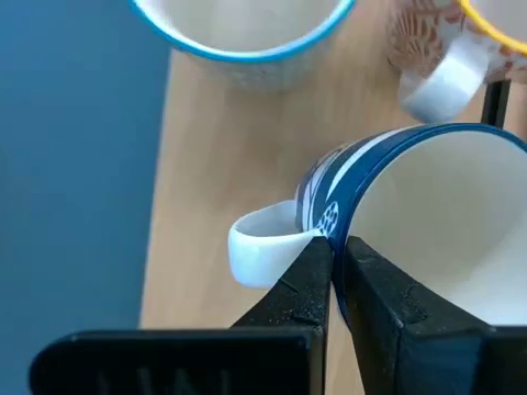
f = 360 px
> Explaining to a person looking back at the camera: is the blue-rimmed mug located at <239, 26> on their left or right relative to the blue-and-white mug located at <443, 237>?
right
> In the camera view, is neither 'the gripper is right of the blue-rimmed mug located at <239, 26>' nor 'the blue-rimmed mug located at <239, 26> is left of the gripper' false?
yes
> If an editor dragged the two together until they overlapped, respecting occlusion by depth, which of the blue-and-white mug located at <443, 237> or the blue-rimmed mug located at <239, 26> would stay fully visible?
the blue-and-white mug
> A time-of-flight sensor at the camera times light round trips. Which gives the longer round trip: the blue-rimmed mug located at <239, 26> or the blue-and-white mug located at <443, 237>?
the blue-rimmed mug
